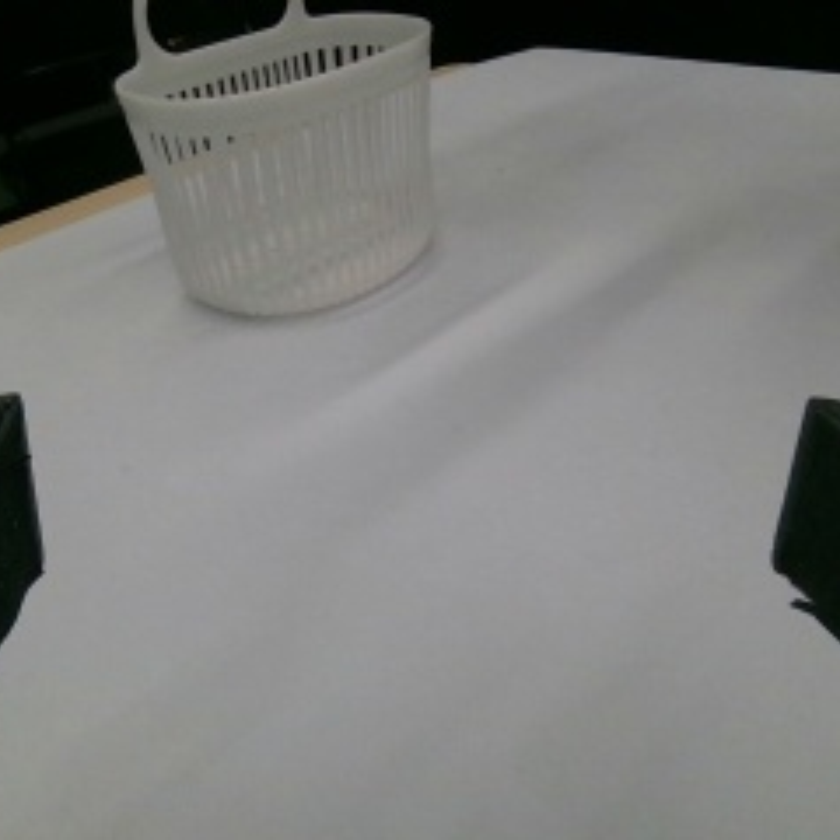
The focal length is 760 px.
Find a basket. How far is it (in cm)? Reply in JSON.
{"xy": [278, 117], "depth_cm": 27.9}
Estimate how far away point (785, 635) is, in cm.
18.3
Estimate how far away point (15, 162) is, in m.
1.35
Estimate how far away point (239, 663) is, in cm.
19.1
